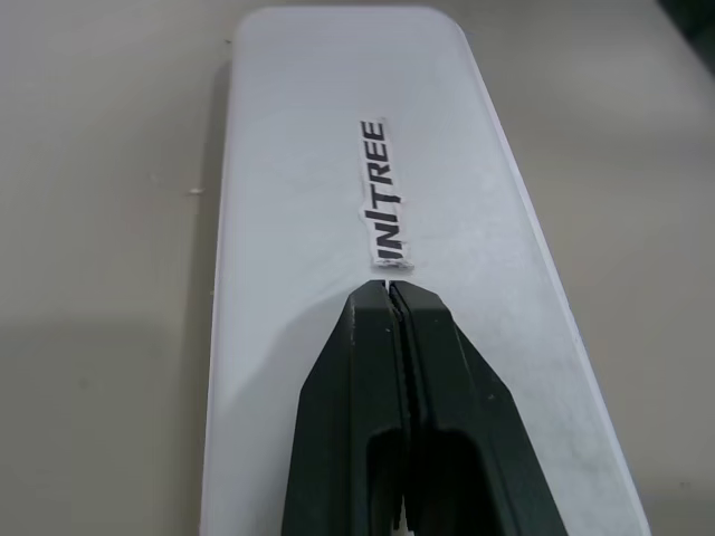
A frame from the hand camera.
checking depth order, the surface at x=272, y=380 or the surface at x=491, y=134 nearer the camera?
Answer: the surface at x=272, y=380
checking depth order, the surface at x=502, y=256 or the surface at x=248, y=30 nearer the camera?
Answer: the surface at x=502, y=256
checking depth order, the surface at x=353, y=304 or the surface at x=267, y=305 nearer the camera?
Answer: the surface at x=353, y=304
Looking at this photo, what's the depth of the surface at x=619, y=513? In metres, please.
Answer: 0.078 m
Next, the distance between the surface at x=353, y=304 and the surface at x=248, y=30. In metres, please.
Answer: 0.116 m
